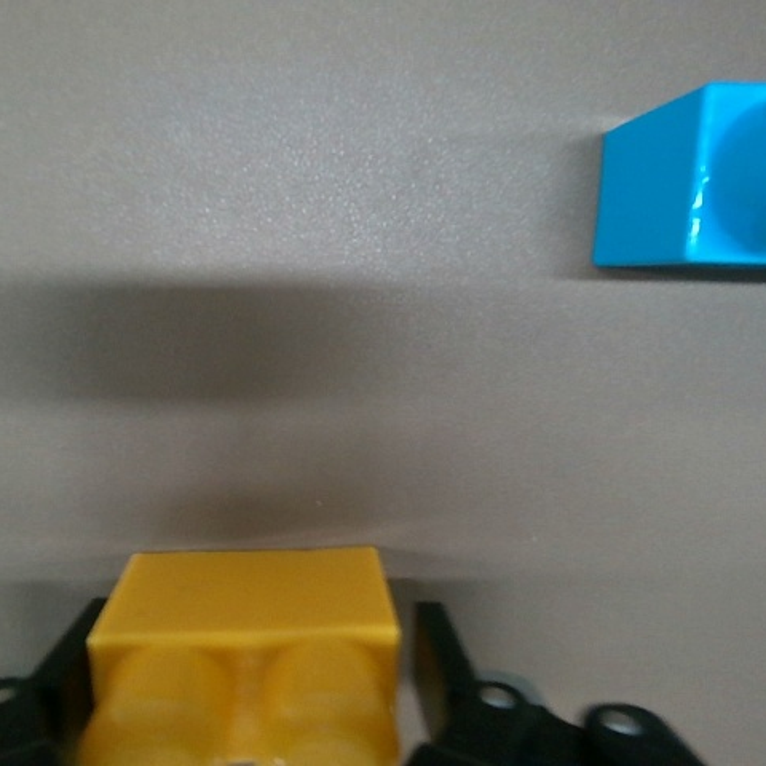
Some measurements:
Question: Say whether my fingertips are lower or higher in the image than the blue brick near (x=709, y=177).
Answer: In the image, the fingertips appear lower than the blue brick near (x=709, y=177).

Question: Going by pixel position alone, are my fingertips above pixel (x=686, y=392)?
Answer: No.

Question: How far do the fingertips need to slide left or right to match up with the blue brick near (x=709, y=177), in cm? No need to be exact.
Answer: Around 8 centimetres to the right.

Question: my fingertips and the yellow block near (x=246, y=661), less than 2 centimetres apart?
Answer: No

